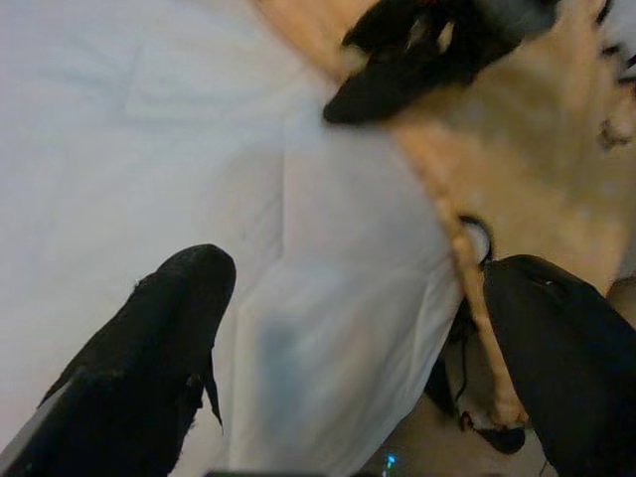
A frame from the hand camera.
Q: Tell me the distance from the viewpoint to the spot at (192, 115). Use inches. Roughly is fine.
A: Roughly 8 in.
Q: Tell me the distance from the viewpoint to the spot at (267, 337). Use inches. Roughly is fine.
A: Roughly 7 in.
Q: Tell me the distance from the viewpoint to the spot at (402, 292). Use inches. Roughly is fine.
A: Roughly 8 in.
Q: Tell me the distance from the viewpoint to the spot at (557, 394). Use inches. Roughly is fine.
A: Roughly 3 in.
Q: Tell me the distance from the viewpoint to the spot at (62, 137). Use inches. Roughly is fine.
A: Roughly 8 in.
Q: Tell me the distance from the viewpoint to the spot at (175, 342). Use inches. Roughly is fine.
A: Roughly 3 in.
